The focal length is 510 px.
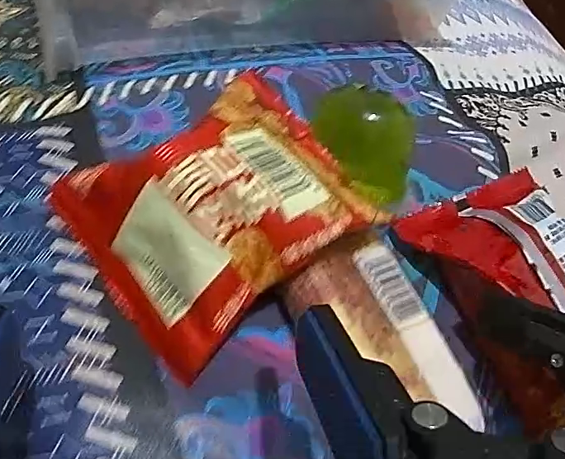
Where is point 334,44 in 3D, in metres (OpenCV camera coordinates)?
(0.033, -0.105, 0.282)

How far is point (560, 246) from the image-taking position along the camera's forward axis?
7.40 inches

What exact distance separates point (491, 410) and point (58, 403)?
0.507ft

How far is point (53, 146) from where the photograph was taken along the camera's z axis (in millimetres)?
190

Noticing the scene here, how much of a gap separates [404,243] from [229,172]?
0.086 metres

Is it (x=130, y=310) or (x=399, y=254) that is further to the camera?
(x=399, y=254)

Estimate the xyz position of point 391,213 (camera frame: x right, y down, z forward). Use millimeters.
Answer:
(47, -6, 212)

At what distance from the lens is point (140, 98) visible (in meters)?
0.216

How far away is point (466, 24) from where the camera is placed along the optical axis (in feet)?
1.115

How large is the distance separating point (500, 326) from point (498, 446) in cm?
9.9

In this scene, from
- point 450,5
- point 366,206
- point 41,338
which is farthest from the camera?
point 450,5

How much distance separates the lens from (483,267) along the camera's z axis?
0.589ft

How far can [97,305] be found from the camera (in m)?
0.156

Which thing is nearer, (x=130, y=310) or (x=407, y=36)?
(x=130, y=310)

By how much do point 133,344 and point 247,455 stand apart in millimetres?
50

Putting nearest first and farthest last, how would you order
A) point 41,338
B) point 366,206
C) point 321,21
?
1. point 41,338
2. point 366,206
3. point 321,21

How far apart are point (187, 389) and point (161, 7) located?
0.163 meters

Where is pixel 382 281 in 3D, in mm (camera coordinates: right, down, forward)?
(34, 17, 169)

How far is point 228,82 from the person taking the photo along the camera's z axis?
0.767ft

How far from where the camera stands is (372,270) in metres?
0.171

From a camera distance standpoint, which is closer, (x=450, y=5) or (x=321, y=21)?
(x=321, y=21)

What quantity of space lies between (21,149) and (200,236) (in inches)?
3.90

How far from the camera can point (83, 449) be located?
0.130 meters
